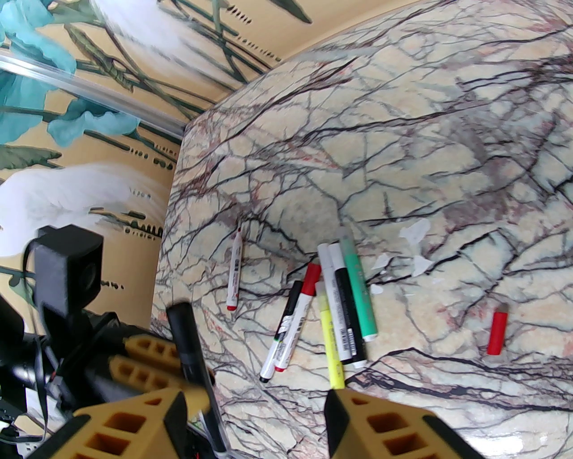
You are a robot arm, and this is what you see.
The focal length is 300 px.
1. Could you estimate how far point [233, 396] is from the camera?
The depth is 16.1 inches.
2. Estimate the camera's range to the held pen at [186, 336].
5.9 inches or so.
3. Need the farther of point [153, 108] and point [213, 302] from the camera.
Point [153, 108], it's more distant.
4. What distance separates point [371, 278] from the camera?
Close to 12.1 inches.
